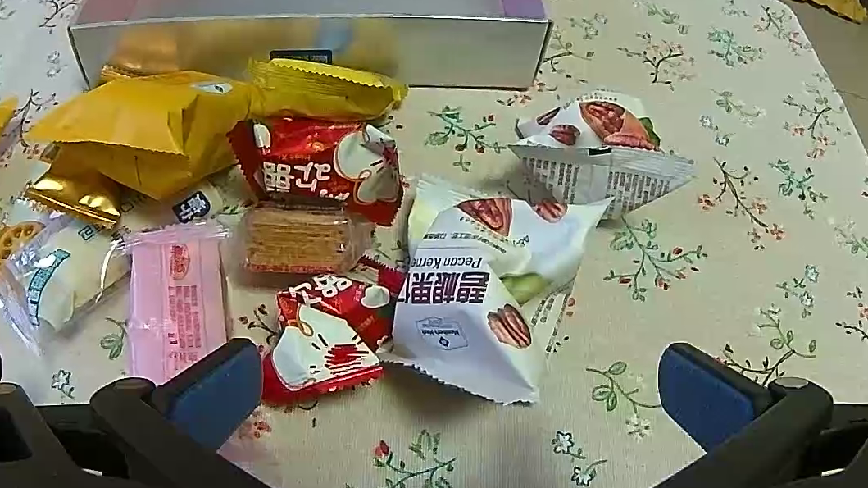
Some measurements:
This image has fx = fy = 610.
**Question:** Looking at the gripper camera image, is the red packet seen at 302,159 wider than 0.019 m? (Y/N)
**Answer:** Y

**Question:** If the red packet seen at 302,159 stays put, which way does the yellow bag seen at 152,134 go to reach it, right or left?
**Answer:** right

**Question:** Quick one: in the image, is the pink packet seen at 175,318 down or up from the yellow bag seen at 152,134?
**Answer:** down

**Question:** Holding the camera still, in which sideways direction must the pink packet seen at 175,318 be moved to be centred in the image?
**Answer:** right

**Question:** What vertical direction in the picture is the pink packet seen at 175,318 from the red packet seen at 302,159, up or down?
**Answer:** down

